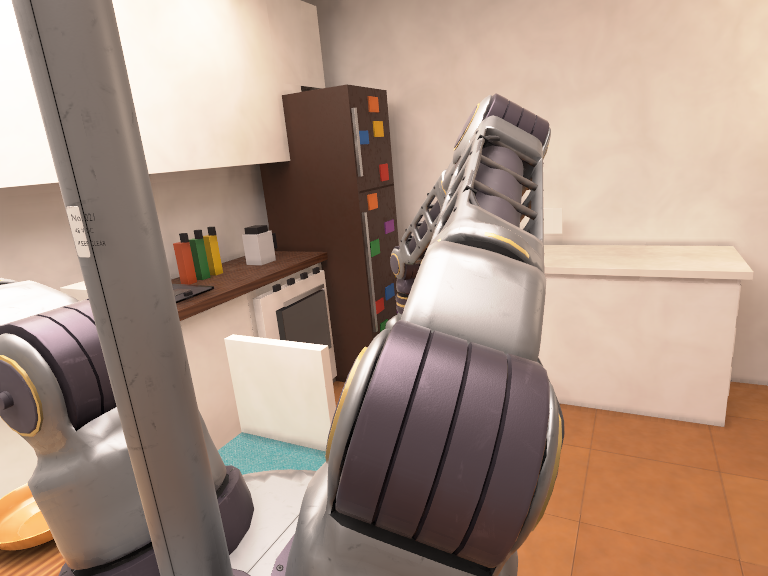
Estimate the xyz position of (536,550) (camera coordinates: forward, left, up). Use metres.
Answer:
(1.927, -0.599, -1.031)

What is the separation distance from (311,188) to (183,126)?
3.023 ft

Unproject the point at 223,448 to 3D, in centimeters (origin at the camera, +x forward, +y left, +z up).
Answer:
(194.8, 63.7, -63.7)

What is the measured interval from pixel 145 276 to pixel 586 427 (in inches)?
110.65

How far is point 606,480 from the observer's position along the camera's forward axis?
2.279 metres

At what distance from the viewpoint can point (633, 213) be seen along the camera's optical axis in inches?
119.04

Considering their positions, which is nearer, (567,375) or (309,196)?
(567,375)

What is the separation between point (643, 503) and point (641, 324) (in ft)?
3.072

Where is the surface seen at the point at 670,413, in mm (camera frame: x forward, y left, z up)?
(2698, -1575, -690)

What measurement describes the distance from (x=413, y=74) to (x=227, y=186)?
1482 millimetres

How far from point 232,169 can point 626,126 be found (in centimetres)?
246.5

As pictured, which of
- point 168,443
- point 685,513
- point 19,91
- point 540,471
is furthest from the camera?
point 685,513

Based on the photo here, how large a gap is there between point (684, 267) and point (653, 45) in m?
1.281

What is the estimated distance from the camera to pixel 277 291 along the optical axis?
2813mm

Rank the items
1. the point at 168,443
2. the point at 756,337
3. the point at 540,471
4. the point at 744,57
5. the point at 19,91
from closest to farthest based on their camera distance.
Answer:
1. the point at 540,471
2. the point at 168,443
3. the point at 19,91
4. the point at 744,57
5. the point at 756,337

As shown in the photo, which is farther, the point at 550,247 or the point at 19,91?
the point at 550,247

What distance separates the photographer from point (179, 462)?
351 mm

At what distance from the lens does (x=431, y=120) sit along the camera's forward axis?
3423mm

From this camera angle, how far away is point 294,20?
315.3cm

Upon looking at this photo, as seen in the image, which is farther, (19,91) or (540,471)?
(19,91)

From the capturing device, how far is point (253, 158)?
113.16 inches

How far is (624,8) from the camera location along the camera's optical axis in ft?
9.049

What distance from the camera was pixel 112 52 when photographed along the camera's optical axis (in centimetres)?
29.3
